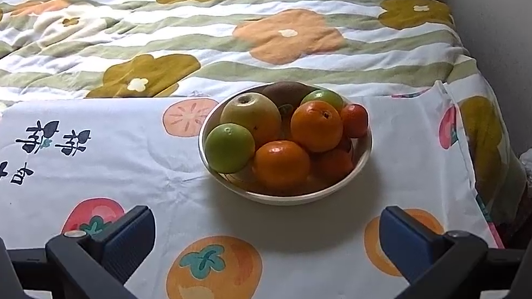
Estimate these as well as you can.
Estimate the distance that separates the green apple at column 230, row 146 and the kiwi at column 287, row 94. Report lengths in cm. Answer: 13.4 cm.
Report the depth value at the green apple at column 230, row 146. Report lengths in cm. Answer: 41.0 cm.
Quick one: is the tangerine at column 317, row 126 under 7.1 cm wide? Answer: Yes.
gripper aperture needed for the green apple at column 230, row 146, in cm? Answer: 5.2 cm.
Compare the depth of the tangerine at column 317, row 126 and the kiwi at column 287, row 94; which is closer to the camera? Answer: The tangerine.
